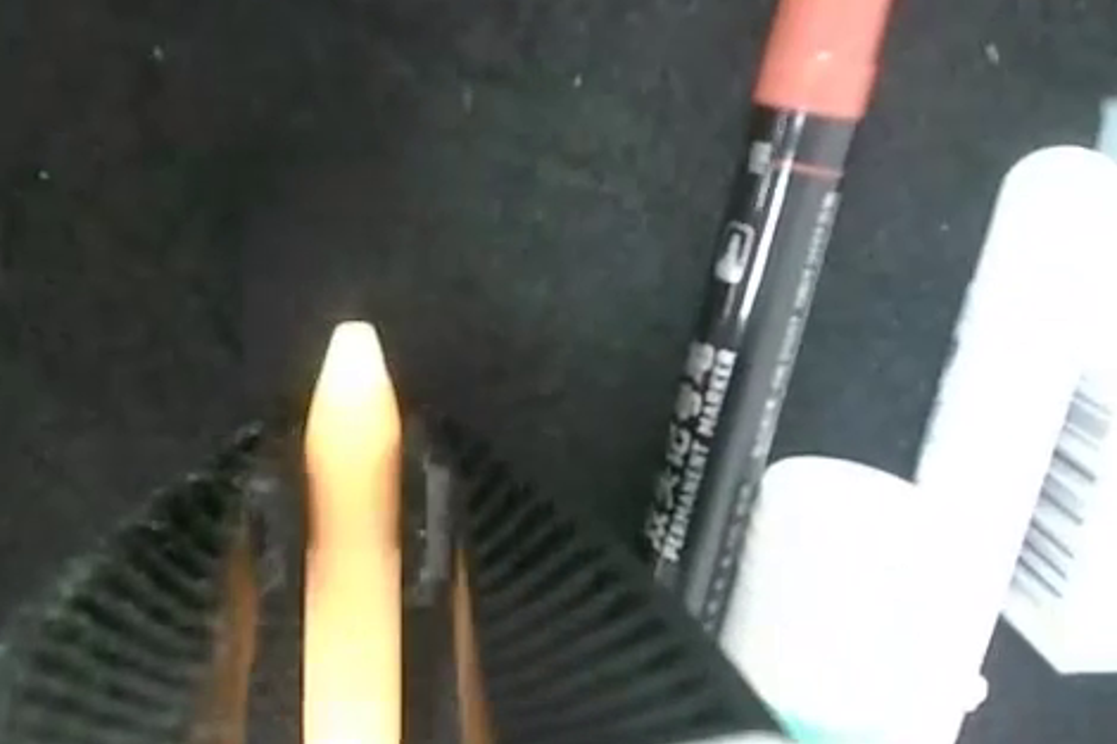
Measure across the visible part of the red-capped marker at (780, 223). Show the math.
Actual size ~ 1.0 cm
Opposite edges: (726, 210), (827, 236)
Size in the image = sqrt((827 - 726)**2 + (236 - 210)**2) = 104 px
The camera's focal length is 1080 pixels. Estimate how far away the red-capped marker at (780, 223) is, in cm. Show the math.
Distance from the camera = focal length * actual size / size in the image = 1080 * 1.0 / 104 = 10.4 cm
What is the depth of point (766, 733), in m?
0.087
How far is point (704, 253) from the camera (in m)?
0.117
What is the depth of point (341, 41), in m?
0.109
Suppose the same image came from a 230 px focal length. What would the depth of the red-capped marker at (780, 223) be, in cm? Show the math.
Distance from the camera = focal length * actual size / size in the image = 230 * 1.0 / 104 = 2.2 cm
